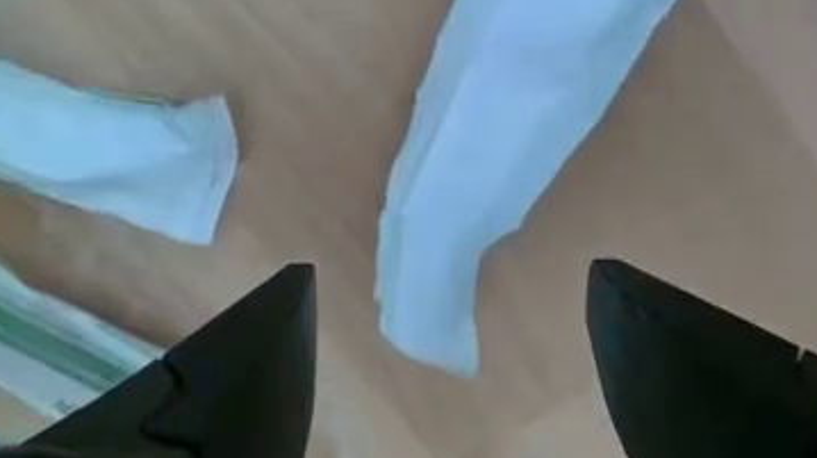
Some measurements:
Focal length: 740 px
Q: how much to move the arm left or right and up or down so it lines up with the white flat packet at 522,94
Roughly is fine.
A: 1 cm to the right; 2 cm up.
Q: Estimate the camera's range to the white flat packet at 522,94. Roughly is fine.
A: 13 cm.
